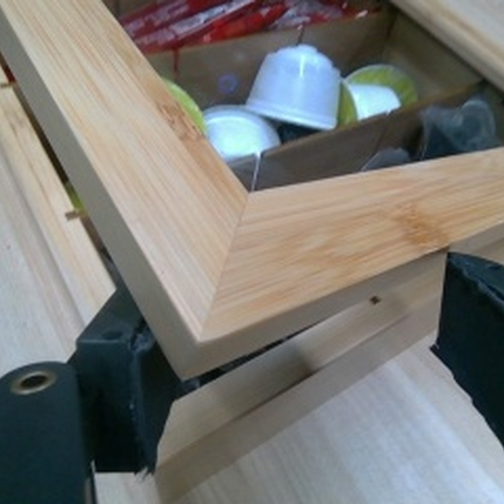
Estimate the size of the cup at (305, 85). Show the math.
Physical span ≈ 4.0 cm
Edges: (257, 74), (339, 93)
Apparent span = sqrt((339 - 257)^2 + (93 - 74)^2) = 84 px
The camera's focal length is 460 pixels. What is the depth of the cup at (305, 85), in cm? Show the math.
Depth = focal length * physical span / apparent span = 460 * 4.0 / 84 = 21.9 cm
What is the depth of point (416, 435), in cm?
19.6
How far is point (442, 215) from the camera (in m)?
0.106
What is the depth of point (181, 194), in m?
0.081
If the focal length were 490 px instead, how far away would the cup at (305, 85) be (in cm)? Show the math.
Depth = focal length * physical span / apparent span = 490 * 4.0 / 84 = 23.3 cm
